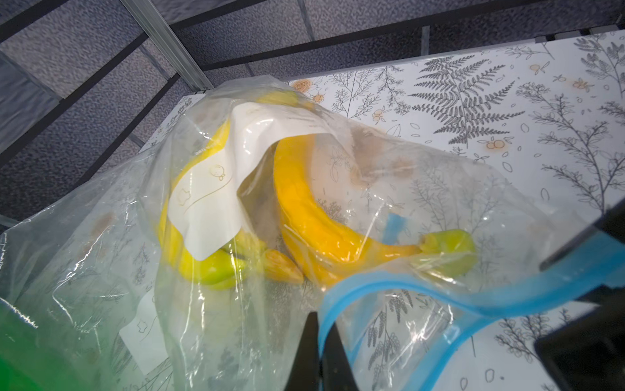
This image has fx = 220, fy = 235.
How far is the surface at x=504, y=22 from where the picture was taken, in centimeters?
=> The camera is 29.9 cm from the surface at x=504, y=22.
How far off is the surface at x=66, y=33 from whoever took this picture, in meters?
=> I'd estimate 0.372 m.
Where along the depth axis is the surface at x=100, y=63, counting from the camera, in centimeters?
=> The depth is 41.3 cm.
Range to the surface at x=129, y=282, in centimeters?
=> Roughly 25.9 cm.
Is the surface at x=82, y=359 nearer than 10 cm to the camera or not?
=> No.
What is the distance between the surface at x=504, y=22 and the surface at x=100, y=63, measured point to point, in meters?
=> My estimate is 0.655 m.
